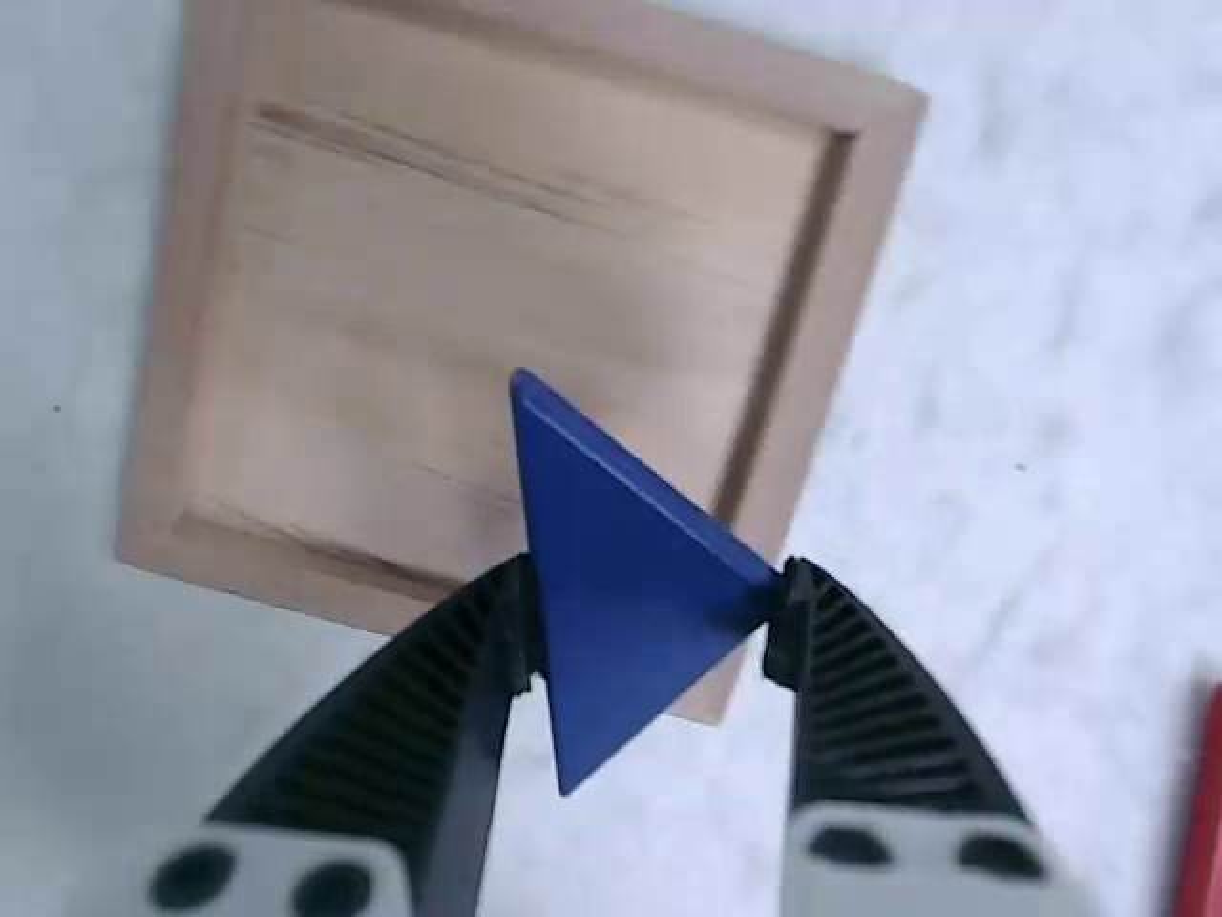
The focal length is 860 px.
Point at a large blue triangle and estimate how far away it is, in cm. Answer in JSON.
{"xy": [652, 591], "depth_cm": 12.0}
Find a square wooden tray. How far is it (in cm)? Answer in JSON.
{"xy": [625, 199], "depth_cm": 15.4}
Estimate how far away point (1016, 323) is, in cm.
16.2
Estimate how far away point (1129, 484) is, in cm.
17.0
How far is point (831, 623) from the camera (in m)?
0.111
